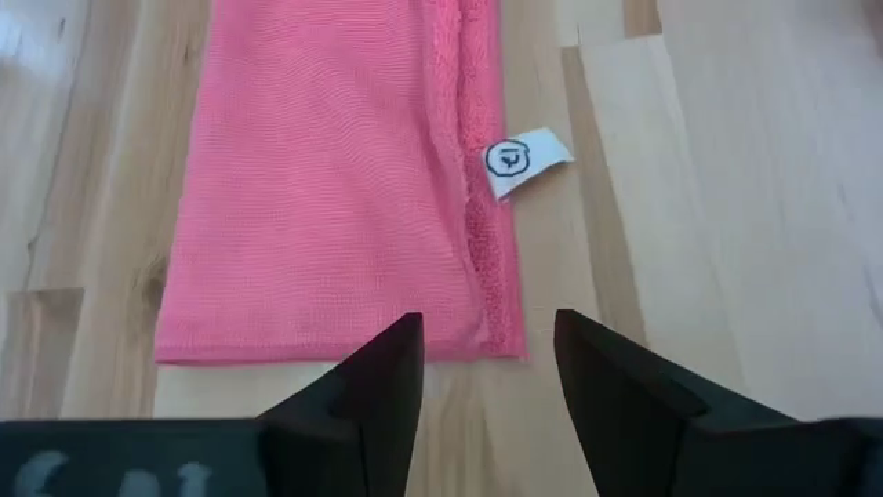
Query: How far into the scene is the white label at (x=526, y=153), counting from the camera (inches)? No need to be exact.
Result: about 7 in
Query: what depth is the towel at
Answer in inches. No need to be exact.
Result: about 7 in
